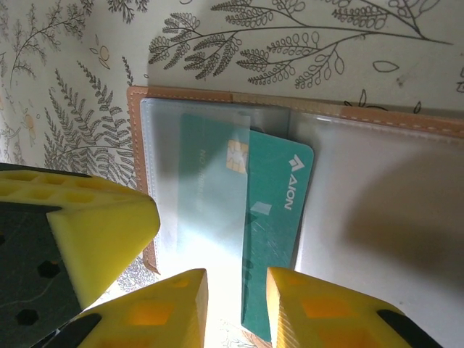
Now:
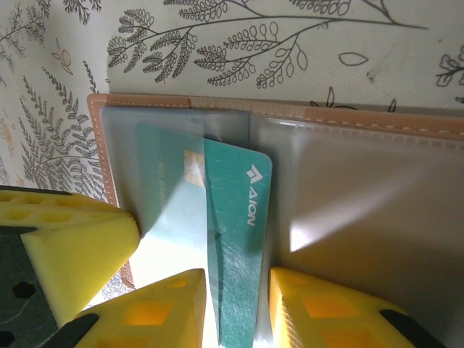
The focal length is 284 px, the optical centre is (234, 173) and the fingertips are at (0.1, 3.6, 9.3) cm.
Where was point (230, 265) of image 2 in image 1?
[263, 245]
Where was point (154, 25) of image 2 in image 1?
[199, 28]
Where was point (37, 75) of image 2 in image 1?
[71, 68]
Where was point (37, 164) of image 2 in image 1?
[60, 154]
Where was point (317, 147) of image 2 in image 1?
[350, 141]
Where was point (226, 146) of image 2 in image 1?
[271, 138]
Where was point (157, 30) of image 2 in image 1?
[202, 32]
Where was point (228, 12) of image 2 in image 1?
[273, 21]
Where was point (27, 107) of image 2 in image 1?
[56, 98]
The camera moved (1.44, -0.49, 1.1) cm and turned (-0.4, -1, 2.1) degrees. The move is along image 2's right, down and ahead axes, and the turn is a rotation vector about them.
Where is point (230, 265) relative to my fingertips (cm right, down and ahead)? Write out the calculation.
Same point in image 1: (263, 245)
Lens distortion: small
Corrected for the turn = (263, 245) rotated by (0.4, 1, -2.1) degrees = (271, 242)
Disparity in x = 271 - 230 = 41 px
Pixels from centre = 271 - 234 = 37 px
Depth = (focal length * move right - pixels from centre * move ahead) / disparity = (284 * 1.44 - 37 * 1.1) / 41 = (408.96 - 40.7) / 41 = 368.26 / 41 = 9.0 cm
Right of the camera = (x - centre x) * depth / focal length = (230 - 234) * 9.0 / 284 = -0.1 cm
Down from the camera = (y - centre y) * depth / focal length = (265 - 173) * 9.0 / 284 = 2.9 cm
Offset = (right, down, depth) - fingertips = (-0.1, 2.9, 9.0) - (0.1, 3.6, 9.3) = (-0.2, -0.7, -0.3) cm
Between the fingers? yes
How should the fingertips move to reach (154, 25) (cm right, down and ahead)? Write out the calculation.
Same point in image 1: (199, 28)
Lens distortion: small
Corrected for the turn = (199, 28) rotated by (0.4, 1, -2.1) degrees = (199, 27)
Disparity in x = 199 - 154 = 45 px
Pixels from centre = 199 - 234 = -35 px
Depth = (focal length * move right - pixels from centre * move ahead) / disparity = (284 * 1.44 - (-35) * 1.1) / 45 = (408.96 - (-38.5)) / 45 = 447.46 / 45 = 9.9 cm
Right of the camera = (x - centre x) * depth / focal length = (154 - 234) * 9.9 / 284 = -2.8 cm
Down from the camera = (y - centre y) * depth / focal length = (25 - 173) * 9.9 / 284 = -5.2 cm
Offset = (right, down, depth) - fingertips = (-2.8, -5.2, 9.9) - (0.1, 3.6, 9.3) = (-2.9, -8.8, 0.6) cm
Between the fingers? no
